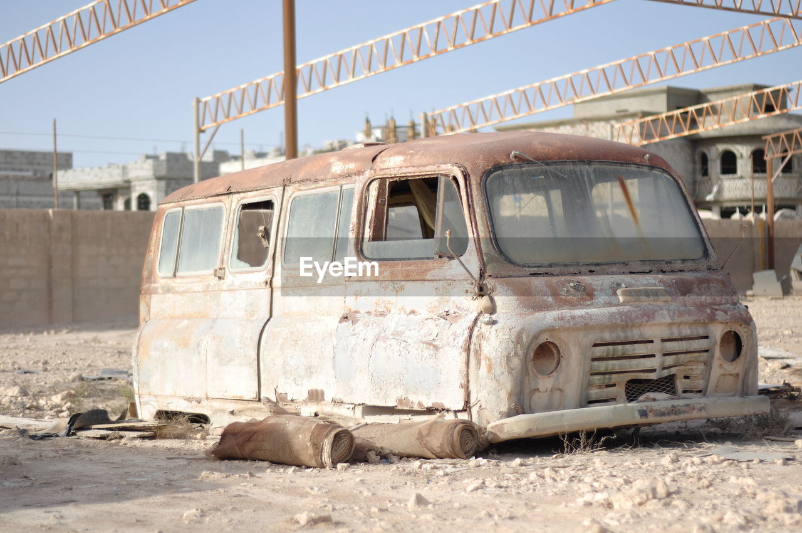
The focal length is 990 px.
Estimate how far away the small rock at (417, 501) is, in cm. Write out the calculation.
Endpoints: (407, 505), (429, 502)
Real size ≈ 10.7 cm
Size in the image = sqrt((429 - 407)^2 + (505 - 502)^2) = 22 px
Distance = focal length * real size / size in the image = 990 * 10.7 / 22 = 481.5 cm
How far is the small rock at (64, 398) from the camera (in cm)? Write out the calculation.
Endpoints: (51, 400), (74, 391)
Real size ≈ 26.7 cm
Size in the image = sqrt((74 - 51)^2 + (400 - 391)^2) = 25 px
Distance = focal length * real size / size in the image = 990 * 26.7 / 25 = 1057.3 cm
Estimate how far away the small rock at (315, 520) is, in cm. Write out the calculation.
Endpoints: (293, 521), (331, 515)
Real size ≈ 16.8 cm
Size in the image = sqrt((331 - 293)^2 + (521 - 515)^2) = 38 px
Distance = focal length * real size / size in the image = 990 * 16.8 / 38 = 437.7 cm
